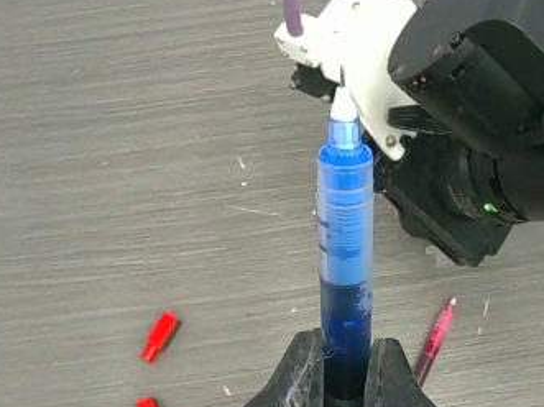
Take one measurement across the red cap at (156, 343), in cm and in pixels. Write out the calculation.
Real size ≈ 3.5 cm
Edge pixels: (147, 362), (172, 313)
Size in the image = √((172 − 147)² + (362 − 313)²) = 55 px
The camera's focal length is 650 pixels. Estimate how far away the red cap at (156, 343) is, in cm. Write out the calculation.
Distance from the camera = focal length × real size / size in the image = 650 × 3.5 / 55 = 41.4 cm
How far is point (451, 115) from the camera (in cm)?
24.4
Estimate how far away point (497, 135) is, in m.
0.245
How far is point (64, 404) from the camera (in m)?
0.418
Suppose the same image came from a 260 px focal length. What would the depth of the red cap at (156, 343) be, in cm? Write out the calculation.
Distance from the camera = focal length × real size / size in the image = 260 × 3.5 / 55 = 16.5 cm
